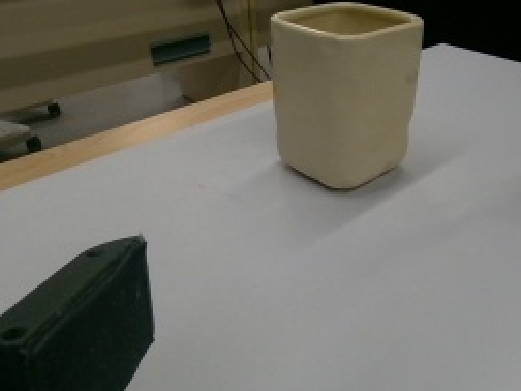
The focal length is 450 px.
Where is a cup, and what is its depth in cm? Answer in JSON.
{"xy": [346, 46], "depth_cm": 25.5}
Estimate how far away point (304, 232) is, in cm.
28.6
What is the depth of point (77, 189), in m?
0.330
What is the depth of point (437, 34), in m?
1.137
